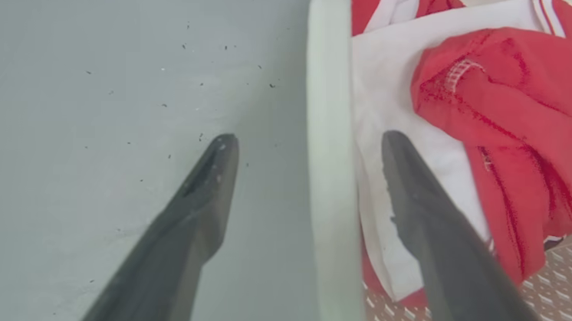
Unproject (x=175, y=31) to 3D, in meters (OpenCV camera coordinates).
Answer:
(-0.075, -0.088, 0.254)

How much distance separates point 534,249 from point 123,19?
11.32 inches

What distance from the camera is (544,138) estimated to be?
0.170 meters

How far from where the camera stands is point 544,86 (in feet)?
0.558

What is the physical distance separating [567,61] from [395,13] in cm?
9.2

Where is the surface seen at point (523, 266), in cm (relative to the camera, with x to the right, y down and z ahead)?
(12.8, 5.8, 19.7)

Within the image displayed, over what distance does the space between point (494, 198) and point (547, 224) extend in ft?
0.125

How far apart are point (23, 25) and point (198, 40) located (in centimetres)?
11.7

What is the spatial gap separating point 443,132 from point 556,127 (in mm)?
53

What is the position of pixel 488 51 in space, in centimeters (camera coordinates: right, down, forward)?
(10.0, -5.4, 17.3)

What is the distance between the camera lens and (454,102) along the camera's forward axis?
17.7 centimetres

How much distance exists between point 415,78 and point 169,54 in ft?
0.533

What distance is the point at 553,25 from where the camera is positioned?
18.9 centimetres

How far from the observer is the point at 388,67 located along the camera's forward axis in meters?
0.193

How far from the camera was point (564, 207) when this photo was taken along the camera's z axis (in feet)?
0.609

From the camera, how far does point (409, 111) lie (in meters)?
0.190

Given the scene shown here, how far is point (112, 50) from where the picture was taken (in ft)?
0.837

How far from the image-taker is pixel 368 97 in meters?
0.196
